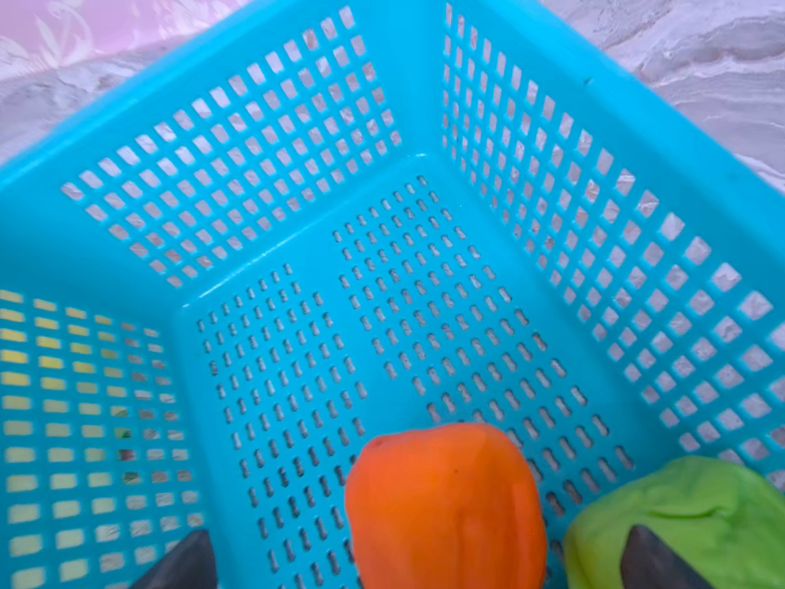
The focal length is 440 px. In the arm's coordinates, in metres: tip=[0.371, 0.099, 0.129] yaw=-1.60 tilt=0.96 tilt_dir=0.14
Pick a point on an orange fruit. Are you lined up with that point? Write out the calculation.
Orange fruit: at (445, 544)
Where the gripper would land if lowered vertically: (435, 549)
Gap right in the picture ≈ 0.003 m
Gap up in the picture ≈ 0.001 m
Picture right, in the arm's axes = (cos(yaw), sin(yaw)) = (cos(-1.60), sin(-1.60)) = (-0.029, -1.000)
Picture up, in the arm's axes = (-sin(yaw), cos(yaw)) = (1.000, -0.029)
Move = gap right × picture right + gap up × picture up = 0.003 × (-0.029, -1.000) + 0.001 × (1.000, -0.029) = (0.001, -0.003) m
Goal = tip + move = (0.371, 0.099) + (0.001, -0.003) = (0.372, 0.096) m
Length of the move = √(0.001² + (-0.003)²) = 0.003 m
Lined up (within 0.02 m)? 0.003 < 0.02, so yes
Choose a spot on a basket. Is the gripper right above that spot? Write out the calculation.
Basket: at (462, 60)
Where the gripper would land if lowered vertically: (435, 549)
Gap right in the picture ≈ 0.017 m
Gap up in the picture ≈ 0.195 m
Picture right, in the arm's axes = (cos(yaw), sin(yaw)) = (cos(-1.60), sin(-1.60)) = (-0.029, -1.000)
Picture up, in the arm's axes = (-sin(yaw), cos(yaw)) = (1.000, -0.029)
Move = gap right × picture right + gap up × picture up = 0.017 × (-0.029, -1.000) + 0.195 × (1.000, -0.029) = (0.195, -0.023) m
Goal = tip + move = (0.371, 0.099) + (0.195, -0.023) = (0.566, 0.076) m
Length of the move = √(0.195² + (-0.023)²) = 0.196 m
Lined up (within 0.02 m)? 0.196 ≥ 0.02, so no
